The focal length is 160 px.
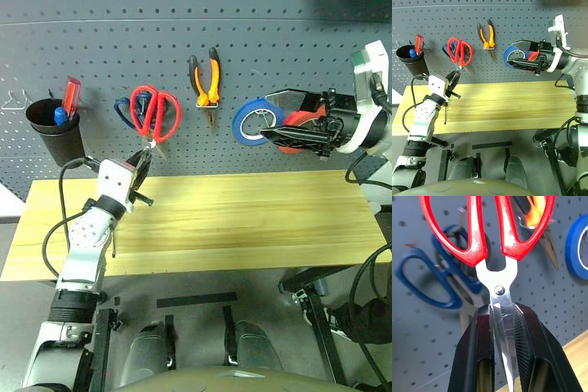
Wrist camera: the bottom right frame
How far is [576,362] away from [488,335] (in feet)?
0.981

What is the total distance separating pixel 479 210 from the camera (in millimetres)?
94

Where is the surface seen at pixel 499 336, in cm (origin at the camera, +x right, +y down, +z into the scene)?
(0.6, 2.5, 9.7)

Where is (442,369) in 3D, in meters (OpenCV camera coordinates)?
(-0.070, 0.112, 0.234)

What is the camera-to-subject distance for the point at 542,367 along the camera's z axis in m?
0.062

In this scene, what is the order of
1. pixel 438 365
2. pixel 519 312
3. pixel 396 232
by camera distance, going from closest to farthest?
pixel 519 312 → pixel 396 232 → pixel 438 365

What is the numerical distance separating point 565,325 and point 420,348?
27.2 cm

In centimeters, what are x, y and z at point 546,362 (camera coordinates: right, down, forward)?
(2.1, 2.6, 6.1)

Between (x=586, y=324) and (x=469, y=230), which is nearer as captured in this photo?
(x=469, y=230)

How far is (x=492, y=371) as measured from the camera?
0.201 feet

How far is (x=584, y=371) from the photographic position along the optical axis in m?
0.281

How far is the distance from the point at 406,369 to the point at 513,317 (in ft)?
0.628

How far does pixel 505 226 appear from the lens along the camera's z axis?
9.7 centimetres

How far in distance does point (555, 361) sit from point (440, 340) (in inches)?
7.39

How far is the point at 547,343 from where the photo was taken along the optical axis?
66 mm

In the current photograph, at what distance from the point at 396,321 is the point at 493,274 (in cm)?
15.2

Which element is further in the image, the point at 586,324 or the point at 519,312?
the point at 586,324

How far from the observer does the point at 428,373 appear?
8.91 inches

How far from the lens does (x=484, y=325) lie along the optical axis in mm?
73

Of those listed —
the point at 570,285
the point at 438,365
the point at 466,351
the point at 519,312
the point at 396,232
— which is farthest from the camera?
the point at 570,285

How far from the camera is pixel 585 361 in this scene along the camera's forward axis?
294 mm

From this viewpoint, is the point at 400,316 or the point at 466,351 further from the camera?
the point at 400,316

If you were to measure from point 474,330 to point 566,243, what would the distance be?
0.844 feet
